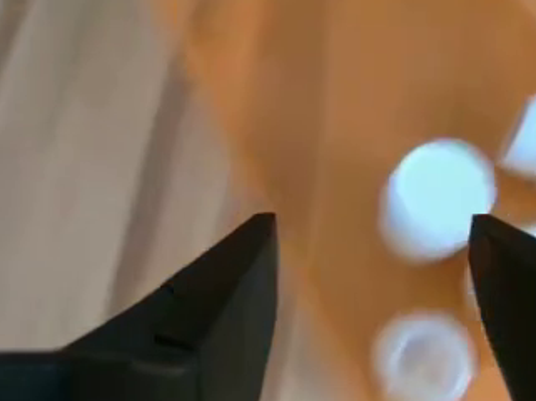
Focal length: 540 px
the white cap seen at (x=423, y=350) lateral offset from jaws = 1 in to the right
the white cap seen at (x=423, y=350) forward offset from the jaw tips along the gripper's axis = 2 in
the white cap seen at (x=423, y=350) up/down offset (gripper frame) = 3 in down
